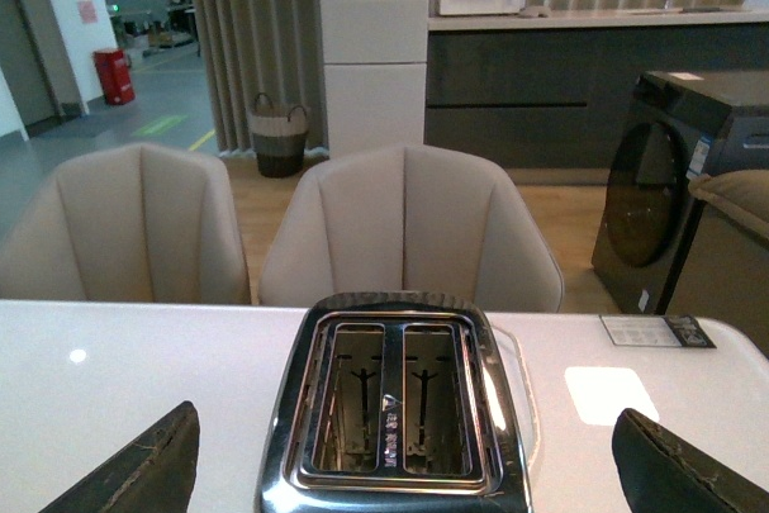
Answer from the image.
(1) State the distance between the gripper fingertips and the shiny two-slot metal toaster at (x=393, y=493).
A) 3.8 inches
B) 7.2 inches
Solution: B)
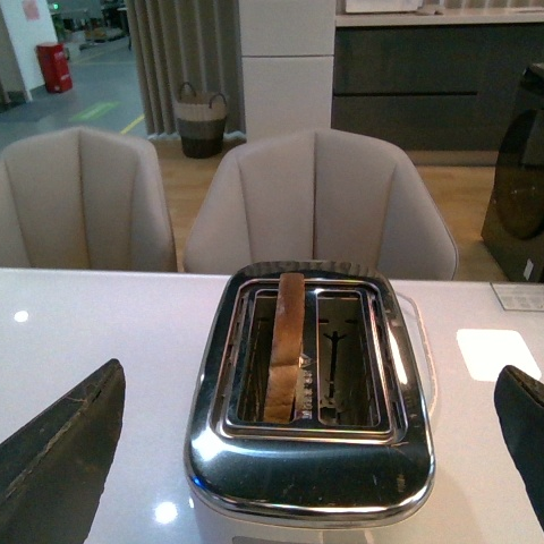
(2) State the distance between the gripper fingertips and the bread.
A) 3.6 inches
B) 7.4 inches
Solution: B)
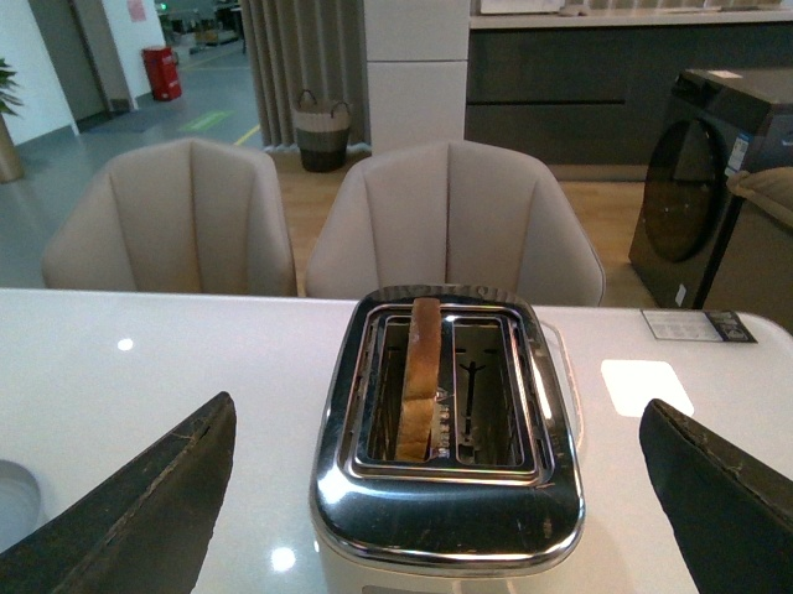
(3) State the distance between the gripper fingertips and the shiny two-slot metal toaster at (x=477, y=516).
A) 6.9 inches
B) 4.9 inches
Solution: A)
